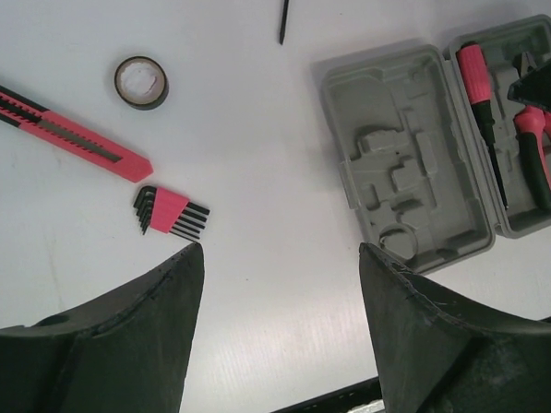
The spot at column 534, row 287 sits 14 inches from the camera.
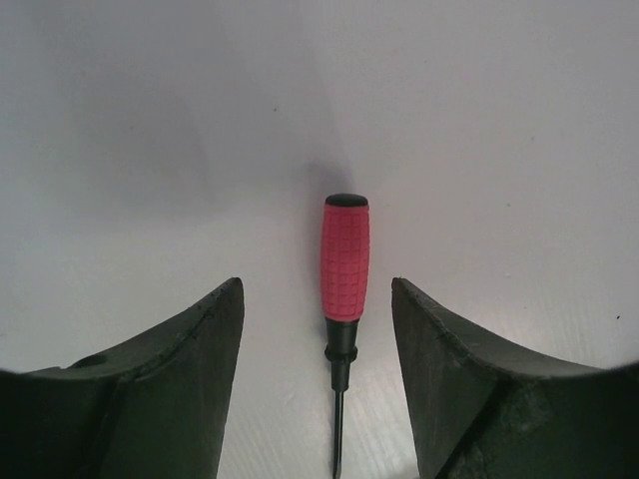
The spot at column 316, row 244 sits 7 inches from the camera.
